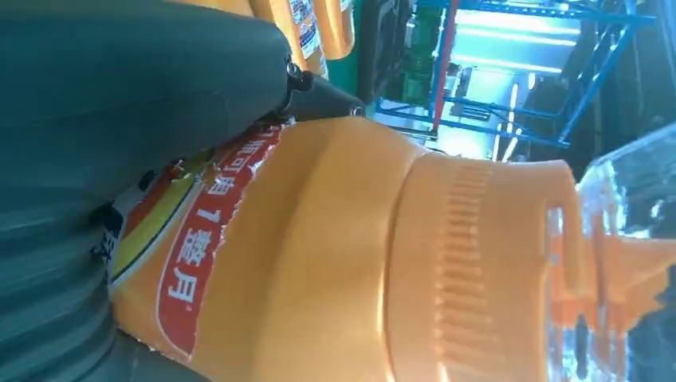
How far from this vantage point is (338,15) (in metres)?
0.49

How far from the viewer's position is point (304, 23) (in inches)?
16.42

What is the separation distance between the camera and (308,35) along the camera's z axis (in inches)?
17.07
